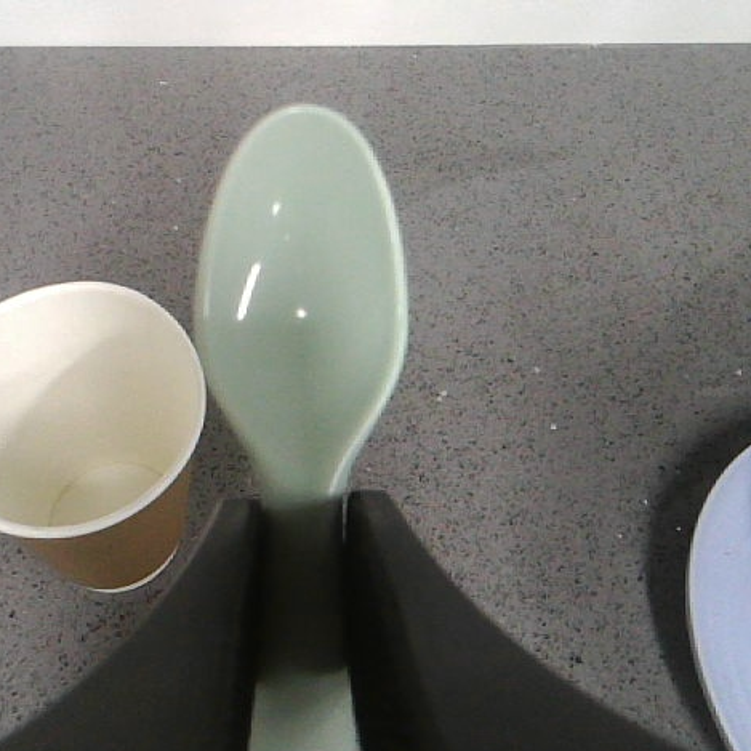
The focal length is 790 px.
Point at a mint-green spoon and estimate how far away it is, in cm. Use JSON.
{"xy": [300, 303], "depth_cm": 12.2}
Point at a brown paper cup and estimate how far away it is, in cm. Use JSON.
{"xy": [61, 417], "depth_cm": 29.9}
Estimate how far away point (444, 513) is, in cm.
36.5
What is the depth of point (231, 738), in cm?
6.6
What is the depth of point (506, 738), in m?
0.061
